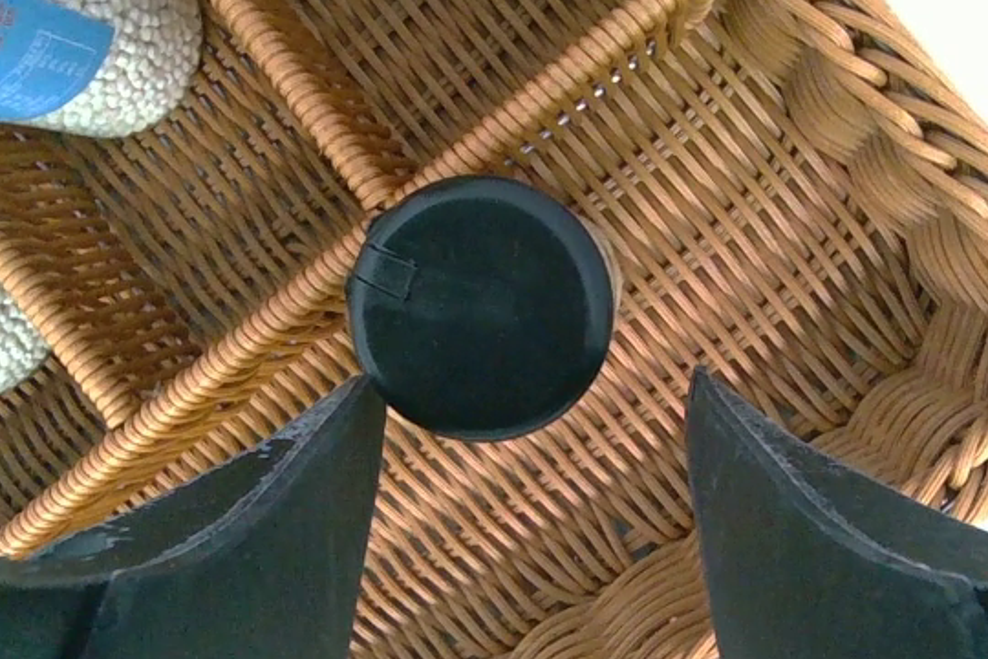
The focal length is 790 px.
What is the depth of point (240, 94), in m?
0.230
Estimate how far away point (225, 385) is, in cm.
18.7
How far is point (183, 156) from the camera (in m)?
0.236
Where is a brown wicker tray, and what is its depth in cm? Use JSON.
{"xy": [606, 33], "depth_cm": 16.1}
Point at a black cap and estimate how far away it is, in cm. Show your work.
Pixel: (478, 290)
Opposite edges: (348, 309), (613, 309)
Size in the image = 613 - 348 = 265 px
Physical size ≈ 4.0 cm
Depth = focal length * physical size / size in the image = 790 * 4.0 / 265 = 11.9 cm
